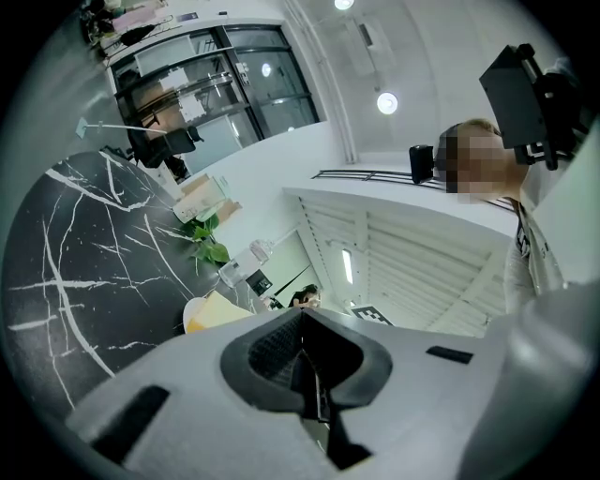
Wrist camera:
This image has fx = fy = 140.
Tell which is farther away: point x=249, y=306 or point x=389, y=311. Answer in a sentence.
Of point x=249, y=306 and point x=389, y=311, the more distant from the viewpoint is point x=389, y=311.
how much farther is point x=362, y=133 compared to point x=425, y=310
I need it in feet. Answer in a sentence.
Measured from the camera, point x=362, y=133 sits behind point x=425, y=310 by 4.2 ft.
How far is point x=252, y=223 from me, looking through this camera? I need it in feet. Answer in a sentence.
In camera coordinates, point x=252, y=223 has a depth of 10.5 ft.
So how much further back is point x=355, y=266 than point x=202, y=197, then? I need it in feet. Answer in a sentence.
Seen from the camera, point x=355, y=266 lies further off than point x=202, y=197 by about 9.6 ft.
